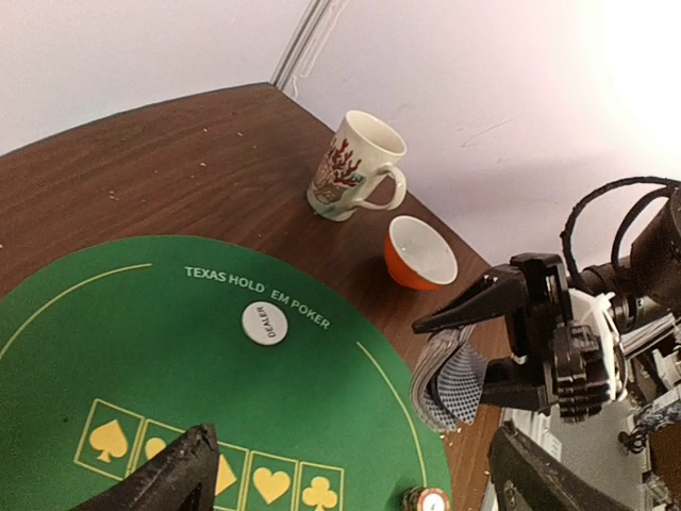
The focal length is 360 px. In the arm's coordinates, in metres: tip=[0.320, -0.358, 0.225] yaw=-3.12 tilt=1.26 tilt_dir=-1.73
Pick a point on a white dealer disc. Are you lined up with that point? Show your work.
White dealer disc: at (263, 319)
Going straight down, the gripper lands at: (226, 501)
Error right in the image ~ 0.005 m
Error up in the image ~ 0.178 m
Image right, in the arm's axes = (cos(yaw), sin(yaw)) = (cos(-3.12), sin(-3.12)) = (-1.000, -0.022)
Image up, in the arm's axes = (-sin(yaw), cos(yaw)) = (0.022, -1.000)
Move = error right * image right + error up * image up = 0.005 * (-1.000, -0.022) + 0.178 * (0.022, -1.000) = (-0.001, -0.178) m
New position = tip + move = (0.320, -0.358) + (-0.001, -0.178) = (0.319, -0.536) m
Length of the move = sqrt((-0.001)**2 + (-0.178)**2) = 0.178 m
Lined up (within 0.02 m)? 0.178 >= 0.02, so no
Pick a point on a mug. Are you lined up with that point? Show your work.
Mug: at (363, 154)
Going straight down, the gripper lands at: (226, 501)
Error right in the image ~ 0.057 m
Error up in the image ~ 0.362 m
Image right, in the arm's axes = (cos(yaw), sin(yaw)) = (cos(-3.12), sin(-3.12)) = (-1.000, -0.022)
Image up, in the arm's axes = (-sin(yaw), cos(yaw)) = (0.022, -1.000)
Move = error right * image right + error up * image up = 0.057 * (-1.000, -0.022) + 0.362 * (0.022, -1.000) = (-0.049, -0.363) m
New position = tip + move = (0.320, -0.358) + (-0.049, -0.363) = (0.271, -0.721) m
Length of the move = sqrt((-0.049)**2 + (-0.363)**2) = 0.366 m
Lined up (within 0.02 m)? 0.366 >= 0.02, so no
